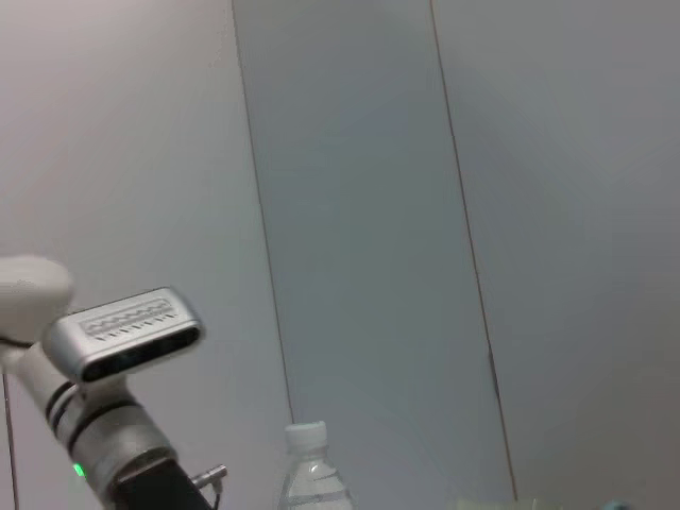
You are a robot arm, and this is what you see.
How far is the point at column 457, row 159 located from the point at column 386, row 193?
(A) 11.9cm
(B) 5.9cm

A

Estimate the camera's range to the point at column 362, row 179.
(A) 58.7cm
(B) 83.7cm
(C) 41.2cm

B

How much distance lies between the point at column 234, row 117 and the point at column 560, row 172, point to point?
(A) 29.9cm
(B) 58.3cm

B

From the camera, how far is the point at column 386, row 193?
(A) 56.4cm
(B) 27.9cm
(C) 80.2cm
(D) 39.7cm

C

From this vantage point, how far off is the point at column 457, row 159?
(A) 135.3cm
(B) 256.6cm
(C) 71.4cm

C

